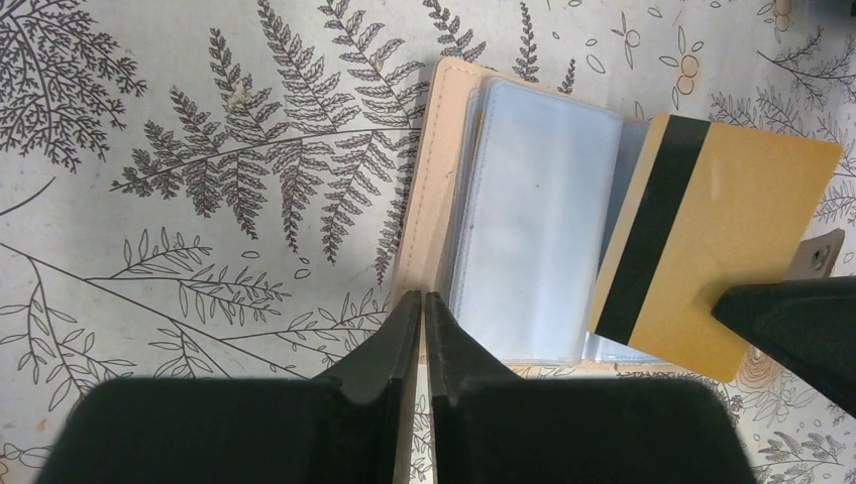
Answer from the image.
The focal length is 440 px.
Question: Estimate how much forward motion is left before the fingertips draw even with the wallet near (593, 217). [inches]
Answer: 1.1 inches from the fingertips.

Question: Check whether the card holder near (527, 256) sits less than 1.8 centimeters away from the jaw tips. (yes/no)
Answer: No

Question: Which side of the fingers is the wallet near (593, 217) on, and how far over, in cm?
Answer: Close to 6.1 centimeters to the right.

